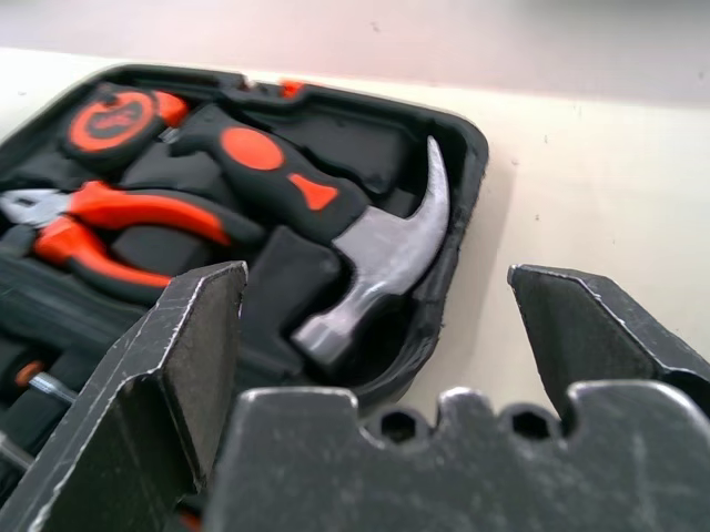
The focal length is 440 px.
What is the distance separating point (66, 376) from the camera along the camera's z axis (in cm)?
16.4

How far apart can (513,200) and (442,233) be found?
0.05 meters

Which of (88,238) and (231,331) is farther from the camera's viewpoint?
(88,238)

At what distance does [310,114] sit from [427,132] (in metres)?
0.06

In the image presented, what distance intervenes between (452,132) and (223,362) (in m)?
0.16

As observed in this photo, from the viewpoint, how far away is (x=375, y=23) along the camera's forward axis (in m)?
0.30

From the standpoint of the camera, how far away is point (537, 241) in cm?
18.5

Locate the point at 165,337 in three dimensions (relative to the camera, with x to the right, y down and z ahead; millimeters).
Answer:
(-26, 11, 63)

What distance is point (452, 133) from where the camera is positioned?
19.8 centimetres

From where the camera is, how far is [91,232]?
0.657 ft

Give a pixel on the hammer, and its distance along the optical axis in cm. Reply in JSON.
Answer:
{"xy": [366, 255], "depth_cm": 16.9}

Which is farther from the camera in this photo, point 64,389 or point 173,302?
point 64,389

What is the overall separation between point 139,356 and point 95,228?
0.560 feet

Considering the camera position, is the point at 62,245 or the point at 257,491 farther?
the point at 62,245

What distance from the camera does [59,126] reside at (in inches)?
9.85

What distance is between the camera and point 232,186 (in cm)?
20.2

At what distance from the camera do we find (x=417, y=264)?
16.4 cm

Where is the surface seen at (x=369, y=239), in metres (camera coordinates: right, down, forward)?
(0.008, -0.009, 0.173)
